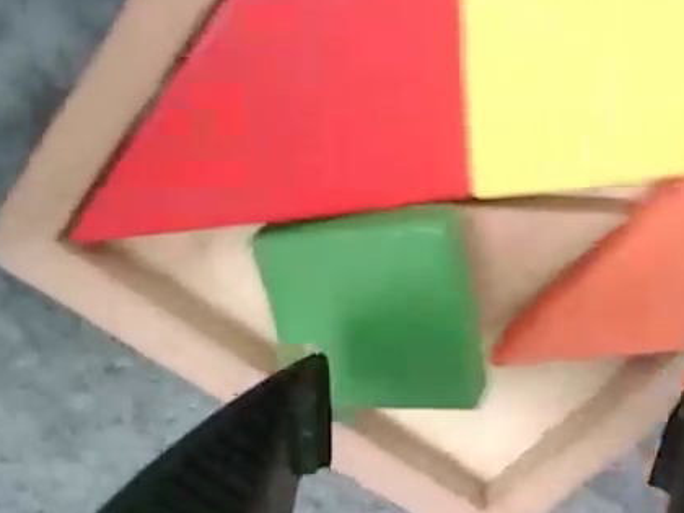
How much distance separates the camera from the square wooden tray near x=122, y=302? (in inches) Roughly 5.6in.
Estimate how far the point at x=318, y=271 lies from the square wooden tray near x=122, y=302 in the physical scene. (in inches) Straight line: 1.6in.
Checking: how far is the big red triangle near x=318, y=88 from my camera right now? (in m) Somewhere near 0.119m.
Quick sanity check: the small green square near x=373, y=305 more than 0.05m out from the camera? Yes
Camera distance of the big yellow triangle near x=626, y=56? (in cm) Close to 11.3cm.
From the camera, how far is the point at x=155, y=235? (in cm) I'd estimate 14.3cm.
